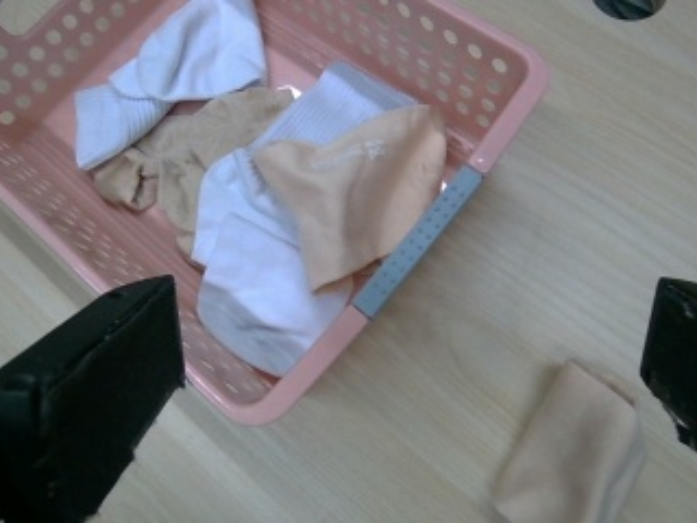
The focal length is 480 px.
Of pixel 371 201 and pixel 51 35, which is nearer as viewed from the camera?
pixel 371 201

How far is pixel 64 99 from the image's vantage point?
0.337m

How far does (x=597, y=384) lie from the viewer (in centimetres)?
22.8

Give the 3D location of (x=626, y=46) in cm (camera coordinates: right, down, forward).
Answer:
(18.2, -14.0, 30.0)

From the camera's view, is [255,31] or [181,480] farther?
[255,31]

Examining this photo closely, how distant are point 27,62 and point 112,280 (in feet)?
0.616

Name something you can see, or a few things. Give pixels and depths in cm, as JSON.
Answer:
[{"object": "grey handle", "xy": [419, 242], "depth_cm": 19.7}, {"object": "folded tan sock", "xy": [569, 452], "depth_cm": 23.4}]

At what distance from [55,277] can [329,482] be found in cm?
21.3

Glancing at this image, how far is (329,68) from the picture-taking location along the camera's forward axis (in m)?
0.307

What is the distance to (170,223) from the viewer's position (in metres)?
0.303

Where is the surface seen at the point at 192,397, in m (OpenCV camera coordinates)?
(-0.089, 0.078, 0.274)

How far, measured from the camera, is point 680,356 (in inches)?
2.99

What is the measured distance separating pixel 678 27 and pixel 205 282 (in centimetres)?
34.0

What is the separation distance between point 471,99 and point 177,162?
0.604ft

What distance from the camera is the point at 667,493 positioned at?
0.231 metres

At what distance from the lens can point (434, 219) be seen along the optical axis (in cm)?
19.9

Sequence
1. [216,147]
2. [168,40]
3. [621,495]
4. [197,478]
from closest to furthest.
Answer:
[621,495] → [197,478] → [216,147] → [168,40]

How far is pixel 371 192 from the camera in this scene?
25.4 cm
